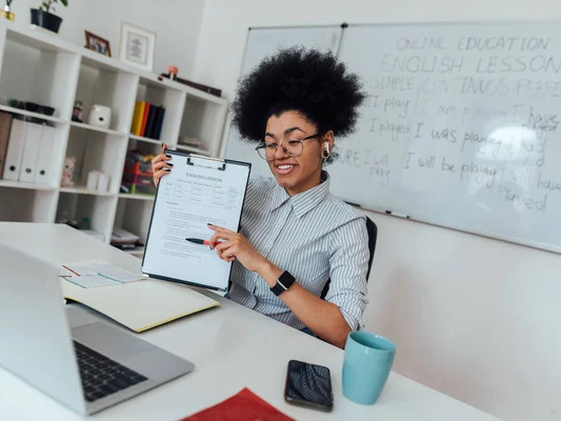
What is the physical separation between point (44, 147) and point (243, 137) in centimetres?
128

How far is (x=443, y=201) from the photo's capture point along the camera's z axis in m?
2.17

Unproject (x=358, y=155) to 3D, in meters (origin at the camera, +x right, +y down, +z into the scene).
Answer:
(0.44, -0.31, 2.44)

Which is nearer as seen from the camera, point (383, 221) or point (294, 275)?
point (294, 275)

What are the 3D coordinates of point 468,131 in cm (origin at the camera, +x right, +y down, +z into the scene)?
(91, -38, 212)

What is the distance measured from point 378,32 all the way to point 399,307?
1508 mm

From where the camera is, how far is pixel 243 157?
118 inches

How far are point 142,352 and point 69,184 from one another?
2.00 metres

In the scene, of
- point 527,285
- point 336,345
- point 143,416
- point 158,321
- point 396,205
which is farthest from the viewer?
point 396,205

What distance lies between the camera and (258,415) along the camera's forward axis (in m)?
0.62

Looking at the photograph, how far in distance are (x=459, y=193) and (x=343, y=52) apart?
1.06 meters

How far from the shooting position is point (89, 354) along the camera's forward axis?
68cm

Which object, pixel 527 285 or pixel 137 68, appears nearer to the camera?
pixel 527 285

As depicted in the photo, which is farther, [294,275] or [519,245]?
[519,245]

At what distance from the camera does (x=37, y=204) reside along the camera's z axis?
7.80 feet

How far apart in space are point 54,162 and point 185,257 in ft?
5.21

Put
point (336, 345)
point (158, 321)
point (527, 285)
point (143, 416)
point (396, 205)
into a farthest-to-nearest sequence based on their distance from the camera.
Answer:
point (396, 205) > point (527, 285) > point (336, 345) > point (158, 321) > point (143, 416)

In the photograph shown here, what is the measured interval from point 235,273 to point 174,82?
6.03ft

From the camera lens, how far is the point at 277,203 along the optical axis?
1.32m

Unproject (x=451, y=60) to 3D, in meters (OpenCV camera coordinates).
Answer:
(0.85, -0.75, 2.18)

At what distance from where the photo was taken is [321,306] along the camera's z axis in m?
1.06

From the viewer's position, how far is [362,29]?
248 cm

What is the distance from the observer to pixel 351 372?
28.8 inches
